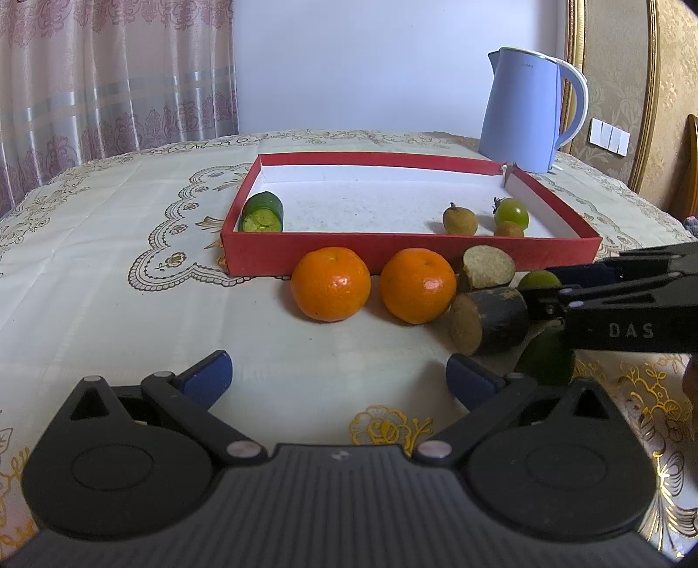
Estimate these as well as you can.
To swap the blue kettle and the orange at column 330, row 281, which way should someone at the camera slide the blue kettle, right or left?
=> left
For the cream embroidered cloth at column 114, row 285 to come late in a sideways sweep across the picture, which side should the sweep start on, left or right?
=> right
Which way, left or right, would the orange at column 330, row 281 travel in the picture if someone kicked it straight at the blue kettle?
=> right
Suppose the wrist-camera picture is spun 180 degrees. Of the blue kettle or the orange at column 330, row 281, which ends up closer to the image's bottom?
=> the blue kettle
